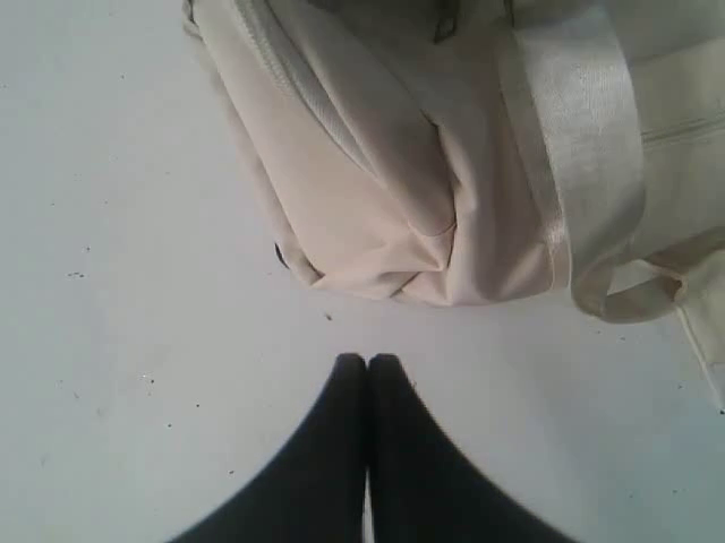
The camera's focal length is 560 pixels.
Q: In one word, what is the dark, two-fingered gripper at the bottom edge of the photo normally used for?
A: Grasping
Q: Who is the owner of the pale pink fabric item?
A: The photo cannot show that.
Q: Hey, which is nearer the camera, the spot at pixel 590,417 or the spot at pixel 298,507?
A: Comparing the spot at pixel 590,417 and the spot at pixel 298,507, the smaller distance from the camera belongs to the spot at pixel 298,507.
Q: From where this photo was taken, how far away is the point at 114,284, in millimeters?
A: The point at 114,284 lies at roughly 329mm from the camera.
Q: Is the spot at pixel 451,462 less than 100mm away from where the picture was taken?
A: Yes
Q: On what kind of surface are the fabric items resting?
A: A pale surface with dark specks.
